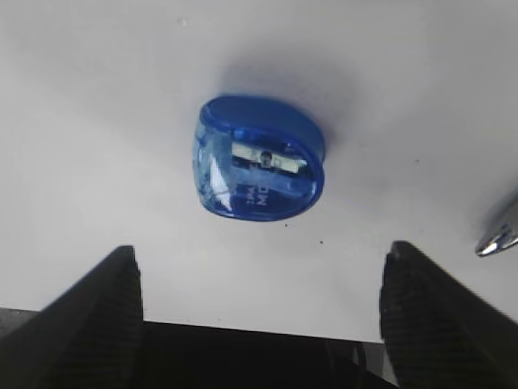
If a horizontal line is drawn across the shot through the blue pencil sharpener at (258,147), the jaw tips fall below it.
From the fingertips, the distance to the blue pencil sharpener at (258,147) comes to 33 mm.
